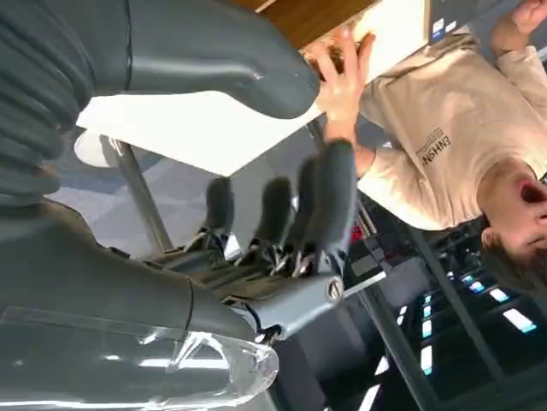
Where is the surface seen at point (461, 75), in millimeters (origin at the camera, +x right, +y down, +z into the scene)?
(451, -312, 846)

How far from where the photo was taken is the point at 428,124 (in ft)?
2.831

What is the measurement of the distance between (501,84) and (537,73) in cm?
7.8

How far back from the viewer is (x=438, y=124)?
848 millimetres

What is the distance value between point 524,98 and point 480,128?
0.124m

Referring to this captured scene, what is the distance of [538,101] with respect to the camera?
775 millimetres

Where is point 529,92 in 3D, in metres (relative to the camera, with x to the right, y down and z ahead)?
(0.584, -0.259, 0.787)

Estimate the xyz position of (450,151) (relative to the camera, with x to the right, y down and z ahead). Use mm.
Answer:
(413, -126, 823)

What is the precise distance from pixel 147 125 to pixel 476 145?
0.685 m

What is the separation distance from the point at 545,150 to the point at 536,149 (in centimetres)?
2.3

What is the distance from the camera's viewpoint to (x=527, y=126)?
2.486ft

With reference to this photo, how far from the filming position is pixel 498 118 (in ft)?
2.560

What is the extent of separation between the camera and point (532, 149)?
0.750 metres

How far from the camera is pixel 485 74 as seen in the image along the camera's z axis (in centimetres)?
82.7

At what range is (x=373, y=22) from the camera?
0.476 m

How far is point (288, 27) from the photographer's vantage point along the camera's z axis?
247 mm

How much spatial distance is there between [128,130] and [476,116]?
0.729m
